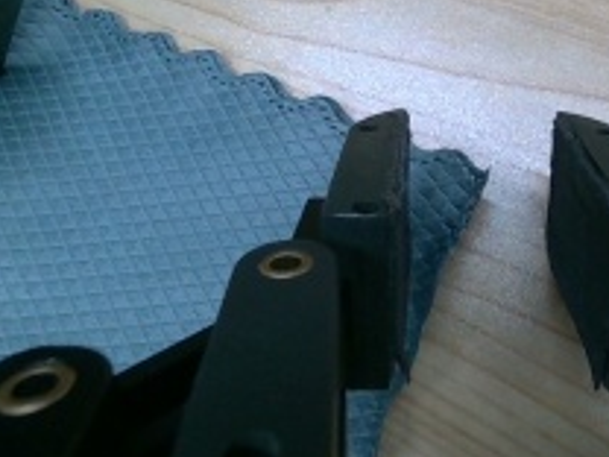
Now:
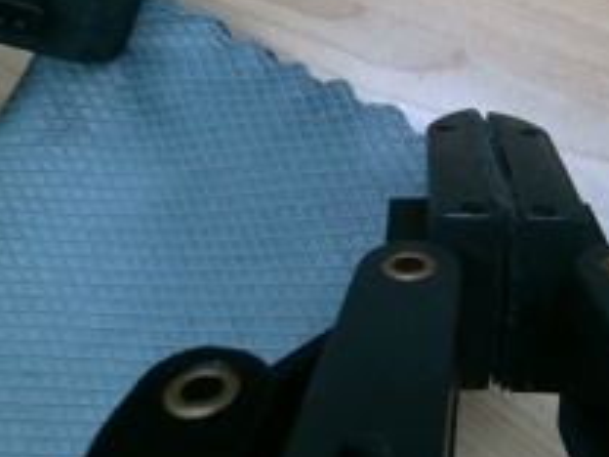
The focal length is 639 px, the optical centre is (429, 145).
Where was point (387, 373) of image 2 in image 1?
on the gripper
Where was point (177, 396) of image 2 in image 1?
on the gripper
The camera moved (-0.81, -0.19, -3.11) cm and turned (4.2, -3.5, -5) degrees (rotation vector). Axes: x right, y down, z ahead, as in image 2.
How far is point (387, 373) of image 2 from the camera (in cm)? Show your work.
Match in image 1: it moves with the camera, so can't triangulate
Depth ≈ 5.6 cm
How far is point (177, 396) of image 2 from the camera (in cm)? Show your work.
Match in image 1: it moves with the camera, so can't triangulate
Depth ≈ 5.7 cm
